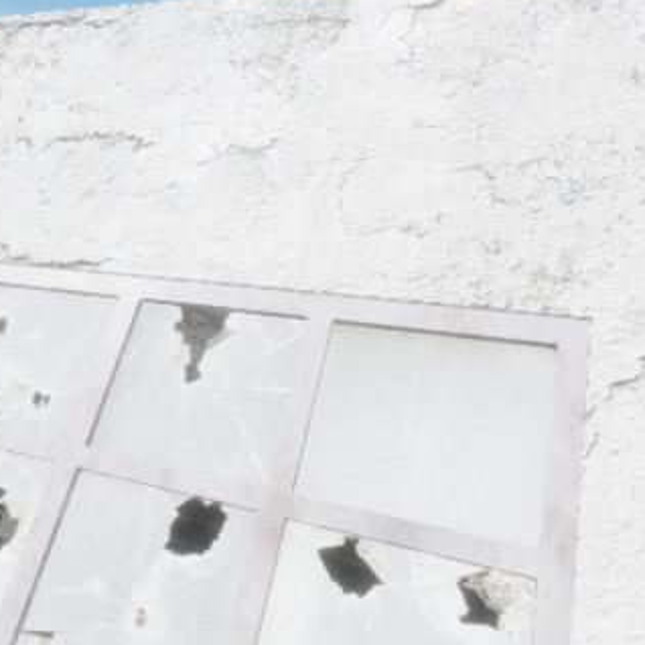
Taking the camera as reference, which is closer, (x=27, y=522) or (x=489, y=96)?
(x=489, y=96)

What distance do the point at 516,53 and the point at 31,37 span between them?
4.22 metres

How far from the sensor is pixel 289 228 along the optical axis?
13.8ft

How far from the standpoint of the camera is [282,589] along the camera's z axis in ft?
66.9

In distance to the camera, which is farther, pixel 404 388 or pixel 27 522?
pixel 27 522

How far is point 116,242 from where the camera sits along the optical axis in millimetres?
4374

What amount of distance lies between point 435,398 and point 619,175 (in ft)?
19.4

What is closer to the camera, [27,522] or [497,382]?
[497,382]

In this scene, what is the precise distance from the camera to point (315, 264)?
4.03 meters

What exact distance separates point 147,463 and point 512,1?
3.97 metres

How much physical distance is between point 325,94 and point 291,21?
91 cm

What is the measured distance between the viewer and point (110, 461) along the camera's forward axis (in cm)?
361

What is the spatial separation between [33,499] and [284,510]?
20.7 meters

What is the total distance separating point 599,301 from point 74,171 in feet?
12.0

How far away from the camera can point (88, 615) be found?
942 cm

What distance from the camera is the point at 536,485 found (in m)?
12.1

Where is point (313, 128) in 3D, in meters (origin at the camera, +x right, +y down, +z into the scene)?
(-0.10, -1.33, 4.59)

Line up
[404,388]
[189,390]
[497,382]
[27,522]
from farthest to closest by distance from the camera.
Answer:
[27,522], [189,390], [404,388], [497,382]

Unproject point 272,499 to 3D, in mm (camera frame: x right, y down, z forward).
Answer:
(-278, 932, 3392)

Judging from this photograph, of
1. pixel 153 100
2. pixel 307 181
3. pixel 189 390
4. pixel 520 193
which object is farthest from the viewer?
pixel 189 390

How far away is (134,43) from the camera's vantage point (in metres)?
5.42

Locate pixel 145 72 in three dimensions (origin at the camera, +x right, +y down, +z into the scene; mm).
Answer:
(-1479, -2065, 5216)

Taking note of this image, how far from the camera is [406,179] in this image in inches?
167
